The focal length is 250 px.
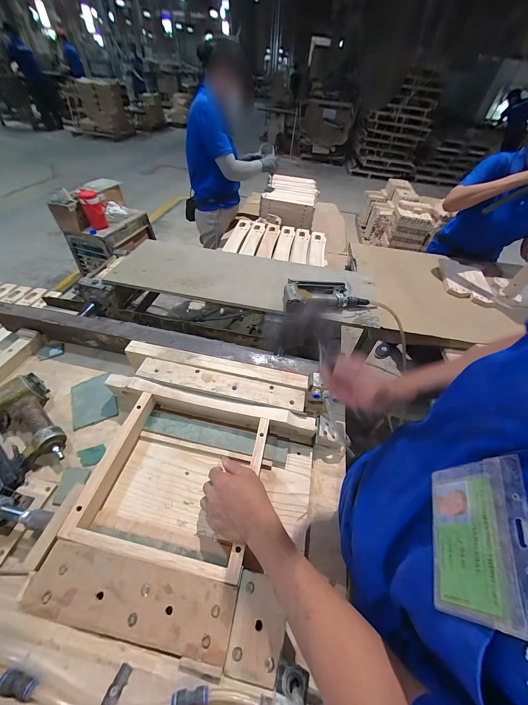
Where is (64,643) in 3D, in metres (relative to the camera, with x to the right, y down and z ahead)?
(-0.246, 0.358, 0.313)

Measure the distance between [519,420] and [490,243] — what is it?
1409 mm

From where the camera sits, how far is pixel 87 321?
673 mm

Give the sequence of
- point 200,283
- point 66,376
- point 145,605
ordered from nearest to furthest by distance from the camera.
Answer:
point 145,605
point 66,376
point 200,283

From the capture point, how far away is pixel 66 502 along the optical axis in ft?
1.377

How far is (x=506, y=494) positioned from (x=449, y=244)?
1.436 meters

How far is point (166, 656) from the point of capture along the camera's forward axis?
0.316 meters

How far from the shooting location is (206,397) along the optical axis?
0.573 meters

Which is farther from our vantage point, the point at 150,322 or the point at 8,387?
the point at 150,322

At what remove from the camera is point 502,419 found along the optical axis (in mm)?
208

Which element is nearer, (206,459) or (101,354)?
(206,459)

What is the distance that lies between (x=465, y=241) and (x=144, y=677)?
1.682 meters

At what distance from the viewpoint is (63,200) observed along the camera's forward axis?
4.958 ft

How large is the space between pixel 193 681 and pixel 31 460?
475mm

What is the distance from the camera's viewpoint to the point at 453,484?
8.61 inches

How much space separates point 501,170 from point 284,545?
4.980 feet

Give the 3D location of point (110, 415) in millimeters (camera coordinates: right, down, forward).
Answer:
(-360, 147, 597)

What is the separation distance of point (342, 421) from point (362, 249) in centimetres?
91.5

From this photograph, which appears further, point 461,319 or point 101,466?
point 461,319

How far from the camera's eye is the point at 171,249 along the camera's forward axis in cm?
88.0

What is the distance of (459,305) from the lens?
103.7 centimetres

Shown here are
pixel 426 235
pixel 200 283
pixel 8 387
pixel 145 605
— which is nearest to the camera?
pixel 145 605

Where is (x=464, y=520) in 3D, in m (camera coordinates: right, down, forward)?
(0.155, 0.129, 0.196)
